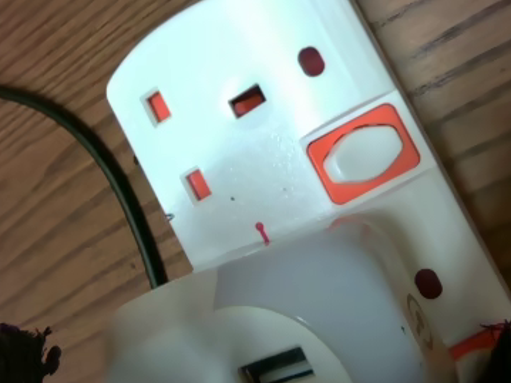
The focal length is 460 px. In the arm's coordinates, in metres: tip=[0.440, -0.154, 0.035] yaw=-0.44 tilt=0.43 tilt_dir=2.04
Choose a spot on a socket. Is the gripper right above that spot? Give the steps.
Socket: at (286, 114)
Where the gripper would land: (266, 352)
Gap right in the picture: about -0.002 m
Gap up in the picture: about 0.047 m
Picture right, in the arm's axes = (cos(yaw), sin(yaw)) = (cos(-0.44), sin(-0.44)) = (0.905, -0.426)
Picture up, in the arm's axes = (-sin(yaw), cos(yaw)) = (0.426, 0.905)
Move = gap right * picture right + gap up * picture up = -0.002 * (0.905, -0.426) + 0.047 * (0.426, 0.905) = (0.018, 0.043) m
New position = tip + move = (0.440, -0.154) + (0.018, 0.043) = (0.458, -0.111) m
Distance to move = sqrt(0.018^2 + 0.043^2) = 0.047 m
Lined up (within 0.02 m)? 0.047 >= 0.02, so no
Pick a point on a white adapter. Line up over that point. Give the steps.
White adapter: at (242, 328)
Where the gripper would land: (266, 352)
Gap right in the picture: about 0.002 m
Gap up in the picture: about 0.013 m
Picture right, in the arm's axes = (cos(yaw), sin(yaw)) = (cos(-0.44), sin(-0.44)) = (0.905, -0.426)
Picture up, in the arm's axes = (-sin(yaw), cos(yaw)) = (0.426, 0.905)
Move = gap right * picture right + gap up * picture up = 0.002 * (0.905, -0.426) + 0.013 * (0.426, 0.905) = (0.007, 0.011) m
New position = tip + move = (0.440, -0.154) + (0.007, 0.011) = (0.447, -0.143) m
Distance to move = sqrt(0.007^2 + 0.011^2) = 0.013 m
Lined up already (within 0.02 m)? 0.013 < 0.02, so yes
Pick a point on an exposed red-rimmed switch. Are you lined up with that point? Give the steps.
Exposed red-rimmed switch: at (362, 155)
Where the gripper would land: (266, 352)
Gap right in the picture: about 0.015 m
Gap up in the picture: about 0.039 m
Picture right, in the arm's axes = (cos(yaw), sin(yaw)) = (cos(-0.44), sin(-0.44)) = (0.905, -0.426)
Picture up, in the arm's axes = (-sin(yaw), cos(yaw)) = (0.426, 0.905)
Move = gap right * picture right + gap up * picture up = 0.015 * (0.905, -0.426) + 0.039 * (0.426, 0.905) = (0.030, 0.029) m
New position = tip + move = (0.440, -0.154) + (0.030, 0.029) = (0.470, -0.125) m
Distance to move = sqrt(0.030^2 + 0.029^2) = 0.042 m
Lined up (within 0.02 m)? 0.042 >= 0.02, so no
